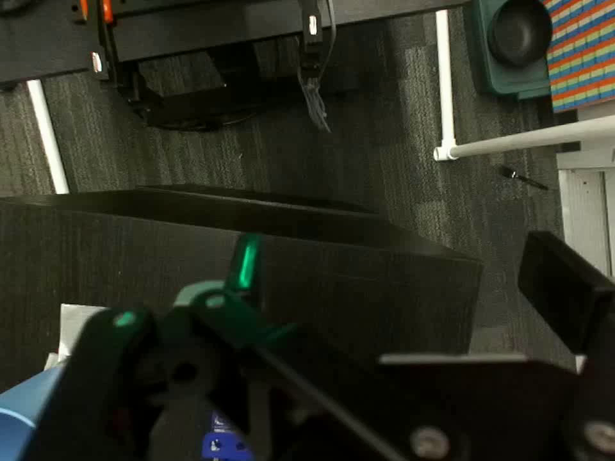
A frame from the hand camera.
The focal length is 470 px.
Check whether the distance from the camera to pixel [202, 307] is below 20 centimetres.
Yes.
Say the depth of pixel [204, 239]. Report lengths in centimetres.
In camera coordinates, pixel [204, 239] has a depth of 48.3 centimetres.
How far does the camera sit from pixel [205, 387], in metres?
The camera sees pixel [205, 387] at a depth of 0.115 metres.
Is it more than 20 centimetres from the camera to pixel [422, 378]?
No.
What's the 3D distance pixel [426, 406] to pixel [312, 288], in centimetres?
A straight line from pixel [426, 406] to pixel [312, 288] would be 44.4 centimetres long.
